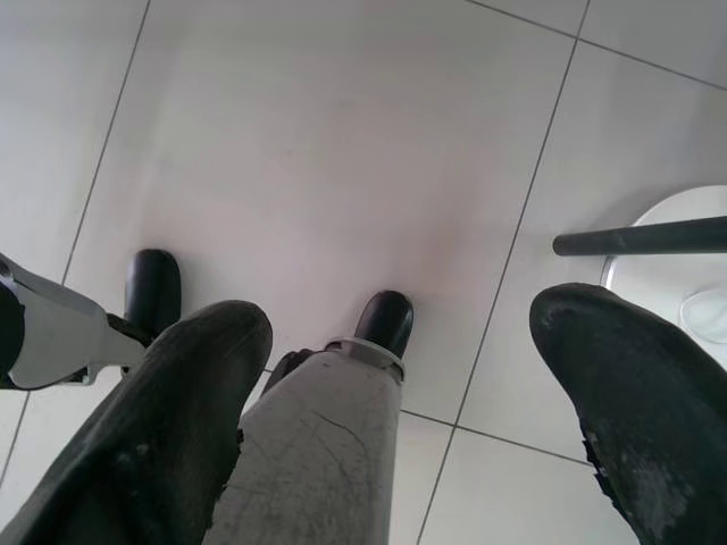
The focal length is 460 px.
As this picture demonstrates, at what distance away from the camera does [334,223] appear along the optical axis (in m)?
0.65

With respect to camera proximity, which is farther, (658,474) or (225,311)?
(225,311)

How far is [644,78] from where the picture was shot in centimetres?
62.8

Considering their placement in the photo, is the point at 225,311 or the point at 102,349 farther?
the point at 102,349

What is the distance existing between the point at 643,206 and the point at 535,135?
17.8cm

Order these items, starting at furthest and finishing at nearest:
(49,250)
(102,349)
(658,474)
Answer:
(49,250)
(102,349)
(658,474)

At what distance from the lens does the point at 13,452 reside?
0.61 meters

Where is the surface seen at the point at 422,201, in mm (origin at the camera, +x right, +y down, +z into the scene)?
(83, -94, 647)

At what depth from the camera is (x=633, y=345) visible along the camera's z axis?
69 mm

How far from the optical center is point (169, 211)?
625 mm

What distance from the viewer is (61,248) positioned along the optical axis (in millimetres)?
611

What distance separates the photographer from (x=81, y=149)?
0.62 meters

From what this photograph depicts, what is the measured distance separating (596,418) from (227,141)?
0.63 metres

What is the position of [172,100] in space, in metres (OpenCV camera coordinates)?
(-0.264, -0.232, 0.629)

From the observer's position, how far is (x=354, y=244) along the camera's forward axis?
0.65m

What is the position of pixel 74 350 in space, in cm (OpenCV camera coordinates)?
(-24.4, 7.0, 38.4)

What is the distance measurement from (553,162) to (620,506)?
62.0cm

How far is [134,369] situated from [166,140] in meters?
0.64

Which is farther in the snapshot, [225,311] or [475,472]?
[475,472]

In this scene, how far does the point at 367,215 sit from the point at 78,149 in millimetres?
403

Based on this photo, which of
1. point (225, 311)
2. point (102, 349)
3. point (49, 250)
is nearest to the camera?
point (225, 311)

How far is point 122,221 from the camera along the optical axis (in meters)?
0.62

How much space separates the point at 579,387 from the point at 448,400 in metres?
0.58
